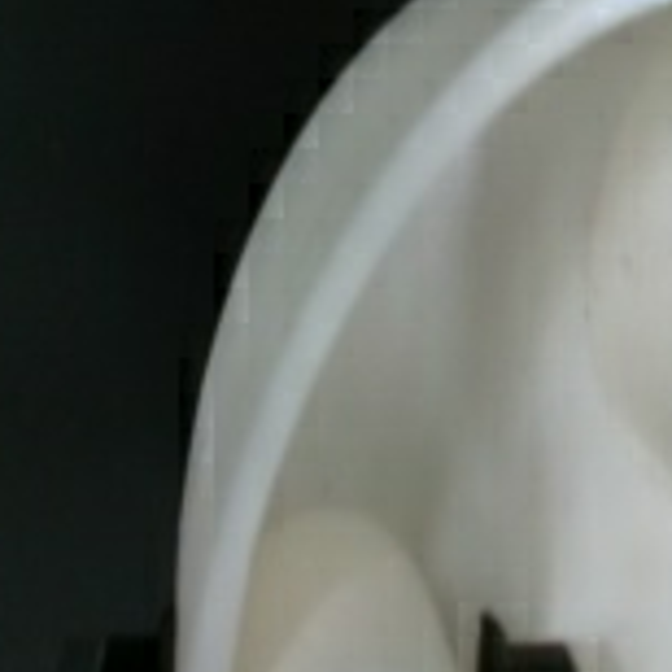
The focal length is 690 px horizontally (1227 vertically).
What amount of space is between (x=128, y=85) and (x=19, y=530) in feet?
0.167

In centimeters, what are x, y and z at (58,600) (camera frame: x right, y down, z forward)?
(-5.2, 2.8, 12.8)

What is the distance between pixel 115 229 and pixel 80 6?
23 millimetres

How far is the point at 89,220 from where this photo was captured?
122 millimetres

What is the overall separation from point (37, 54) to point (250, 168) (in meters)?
0.039

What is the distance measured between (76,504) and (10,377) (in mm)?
18

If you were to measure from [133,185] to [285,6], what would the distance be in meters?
0.033

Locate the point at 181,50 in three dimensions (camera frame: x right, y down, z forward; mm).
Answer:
(-28, -29, 121)

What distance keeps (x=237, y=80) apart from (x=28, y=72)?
0.120 ft

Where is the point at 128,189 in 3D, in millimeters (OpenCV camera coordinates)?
(-38, -15, 122)

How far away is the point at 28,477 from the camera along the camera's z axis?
0.125 m

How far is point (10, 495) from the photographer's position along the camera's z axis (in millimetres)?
124

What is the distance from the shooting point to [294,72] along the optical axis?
12.6cm

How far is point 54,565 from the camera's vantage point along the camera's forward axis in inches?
5.02

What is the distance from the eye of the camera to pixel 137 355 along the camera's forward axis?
126mm

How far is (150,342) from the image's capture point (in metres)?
0.126

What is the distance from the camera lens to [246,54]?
12.4 centimetres

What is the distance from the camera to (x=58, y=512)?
4.98 inches
